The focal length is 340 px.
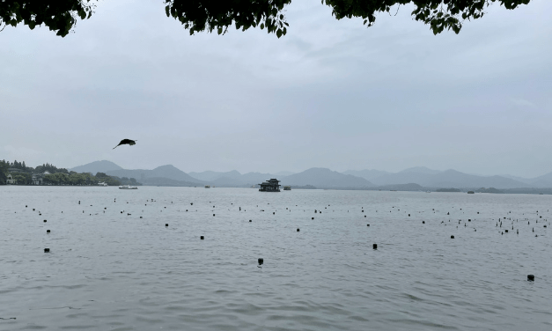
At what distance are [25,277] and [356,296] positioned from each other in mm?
18611

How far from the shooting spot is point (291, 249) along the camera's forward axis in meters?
30.9

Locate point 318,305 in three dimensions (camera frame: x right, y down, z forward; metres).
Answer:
(2.01, 6.65, 15.98)

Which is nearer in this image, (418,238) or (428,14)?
(428,14)

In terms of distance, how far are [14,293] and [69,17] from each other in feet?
46.6

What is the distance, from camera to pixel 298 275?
21516mm

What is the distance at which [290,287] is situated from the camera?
1869 centimetres

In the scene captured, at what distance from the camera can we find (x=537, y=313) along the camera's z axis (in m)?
15.7

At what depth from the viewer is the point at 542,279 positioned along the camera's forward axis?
22016 mm

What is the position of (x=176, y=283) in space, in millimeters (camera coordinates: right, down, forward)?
(-5585, 6647, 18828)

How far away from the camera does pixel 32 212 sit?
63656 mm

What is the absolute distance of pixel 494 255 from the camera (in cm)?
3030

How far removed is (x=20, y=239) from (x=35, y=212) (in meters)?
37.7

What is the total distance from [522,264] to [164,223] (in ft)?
147

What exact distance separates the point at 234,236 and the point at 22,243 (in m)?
20.2

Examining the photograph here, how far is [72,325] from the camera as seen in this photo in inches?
512

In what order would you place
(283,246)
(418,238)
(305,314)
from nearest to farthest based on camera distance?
1. (305,314)
2. (283,246)
3. (418,238)

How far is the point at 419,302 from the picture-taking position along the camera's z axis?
16594 millimetres

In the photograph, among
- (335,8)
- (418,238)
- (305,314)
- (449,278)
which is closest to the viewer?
(335,8)

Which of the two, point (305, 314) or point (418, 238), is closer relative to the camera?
point (305, 314)

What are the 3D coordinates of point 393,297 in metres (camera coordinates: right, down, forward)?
(6.12, 6.82, 17.39)

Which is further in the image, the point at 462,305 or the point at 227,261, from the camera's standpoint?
the point at 227,261

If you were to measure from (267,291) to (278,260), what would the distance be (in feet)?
27.3
